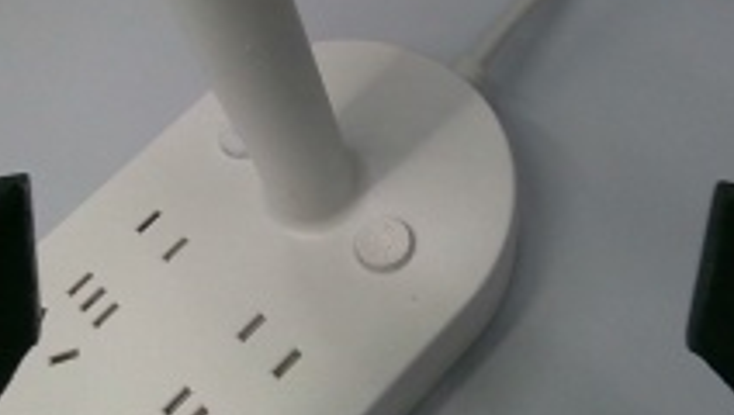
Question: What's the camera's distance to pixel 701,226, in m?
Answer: It's 0.207 m away.

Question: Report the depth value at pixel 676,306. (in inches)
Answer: That's 7.8 in.

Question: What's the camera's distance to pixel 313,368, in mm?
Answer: Its depth is about 173 mm.

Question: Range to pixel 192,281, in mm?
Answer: I'd say 188 mm.

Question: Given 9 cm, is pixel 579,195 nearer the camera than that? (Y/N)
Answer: N

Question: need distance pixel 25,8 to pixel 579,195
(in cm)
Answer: Approximately 22.7 cm.

